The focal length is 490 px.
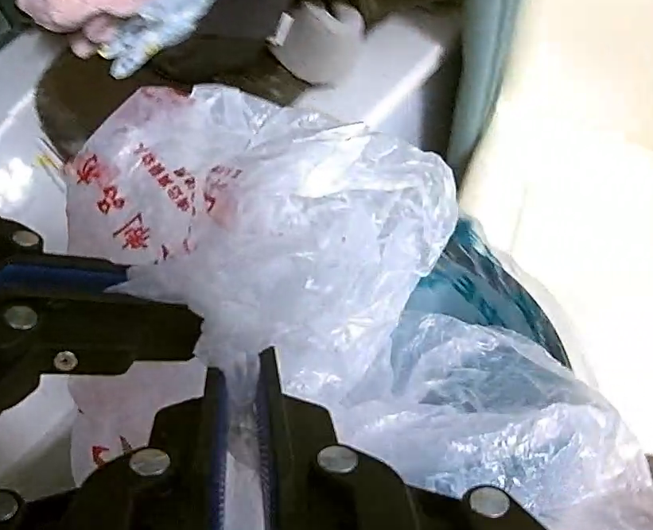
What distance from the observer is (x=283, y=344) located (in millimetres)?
119

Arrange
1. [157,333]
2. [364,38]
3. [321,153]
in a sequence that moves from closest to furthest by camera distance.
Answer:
[157,333] < [321,153] < [364,38]

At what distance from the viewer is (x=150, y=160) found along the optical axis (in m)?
0.135

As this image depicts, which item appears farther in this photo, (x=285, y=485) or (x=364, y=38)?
(x=364, y=38)

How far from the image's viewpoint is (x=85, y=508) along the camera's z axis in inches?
2.42

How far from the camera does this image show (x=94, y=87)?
0.537 metres

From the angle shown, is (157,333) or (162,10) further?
(162,10)

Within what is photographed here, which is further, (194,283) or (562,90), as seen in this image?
(562,90)

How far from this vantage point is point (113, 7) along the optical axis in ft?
1.622

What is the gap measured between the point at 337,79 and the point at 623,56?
408 millimetres

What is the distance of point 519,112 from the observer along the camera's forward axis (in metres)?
0.662

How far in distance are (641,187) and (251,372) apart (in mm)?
674

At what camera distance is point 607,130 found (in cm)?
62.2

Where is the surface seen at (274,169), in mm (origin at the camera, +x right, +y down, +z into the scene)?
(-13, -25, 125)

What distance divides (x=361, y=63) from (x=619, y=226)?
39.1cm

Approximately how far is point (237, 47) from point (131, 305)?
43.1 centimetres

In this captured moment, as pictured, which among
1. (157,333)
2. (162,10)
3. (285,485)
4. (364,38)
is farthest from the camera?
(364,38)

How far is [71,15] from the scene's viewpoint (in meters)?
0.490

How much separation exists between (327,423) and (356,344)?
0.132 feet

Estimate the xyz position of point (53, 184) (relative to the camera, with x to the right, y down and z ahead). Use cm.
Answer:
(-32.3, -9.6, 51.2)

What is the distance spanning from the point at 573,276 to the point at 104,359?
55.8 centimetres

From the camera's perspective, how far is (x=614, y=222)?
0.559 meters

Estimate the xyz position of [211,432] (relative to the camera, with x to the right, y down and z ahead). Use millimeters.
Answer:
(-21, 32, 87)
